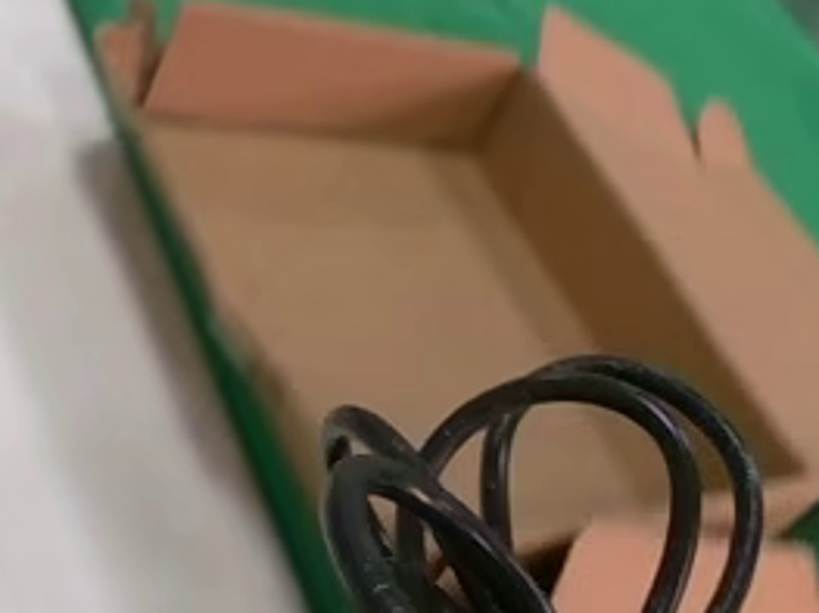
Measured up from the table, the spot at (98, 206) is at 0 inches.
